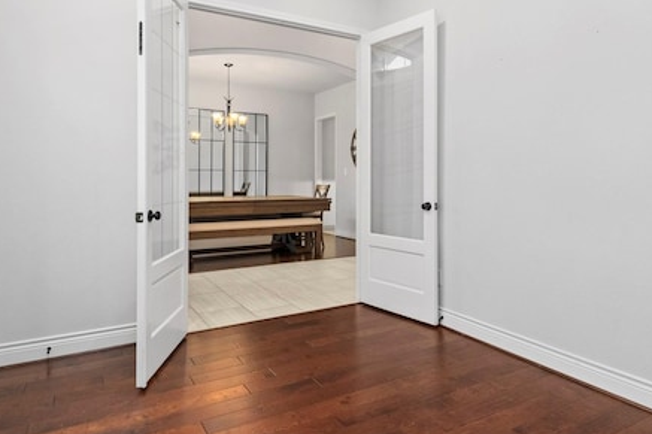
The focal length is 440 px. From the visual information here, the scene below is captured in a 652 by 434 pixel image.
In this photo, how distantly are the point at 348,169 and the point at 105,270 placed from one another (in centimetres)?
599

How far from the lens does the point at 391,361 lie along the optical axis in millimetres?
2597

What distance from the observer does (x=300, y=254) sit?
6.25 m

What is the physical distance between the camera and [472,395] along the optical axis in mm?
2210

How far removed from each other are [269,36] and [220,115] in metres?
3.17

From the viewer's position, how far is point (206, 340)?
2897 millimetres

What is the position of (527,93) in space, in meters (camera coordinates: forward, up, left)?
(2.56, 0.74, -1.19)

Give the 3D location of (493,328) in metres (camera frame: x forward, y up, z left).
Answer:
(2.87, -0.70, -1.06)

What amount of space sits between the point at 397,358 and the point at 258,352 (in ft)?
2.71

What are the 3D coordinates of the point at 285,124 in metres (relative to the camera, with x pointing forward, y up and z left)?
(9.20, 1.98, 0.86)

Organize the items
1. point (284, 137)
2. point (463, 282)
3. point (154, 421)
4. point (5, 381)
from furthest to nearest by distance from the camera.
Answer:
point (284, 137) > point (463, 282) > point (5, 381) > point (154, 421)

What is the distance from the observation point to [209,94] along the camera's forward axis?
8466 millimetres

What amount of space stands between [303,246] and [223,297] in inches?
116

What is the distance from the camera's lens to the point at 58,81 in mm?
2517

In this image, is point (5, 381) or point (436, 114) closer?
point (5, 381)

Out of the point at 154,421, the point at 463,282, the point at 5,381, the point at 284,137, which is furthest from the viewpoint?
the point at 284,137

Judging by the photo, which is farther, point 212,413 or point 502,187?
point 502,187

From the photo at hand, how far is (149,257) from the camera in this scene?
7.38 ft

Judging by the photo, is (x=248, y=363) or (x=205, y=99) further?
(x=205, y=99)

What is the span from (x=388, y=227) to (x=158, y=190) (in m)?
1.83

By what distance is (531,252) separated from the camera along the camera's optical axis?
2606 millimetres

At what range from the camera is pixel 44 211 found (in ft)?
8.36

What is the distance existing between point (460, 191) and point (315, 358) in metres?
1.47
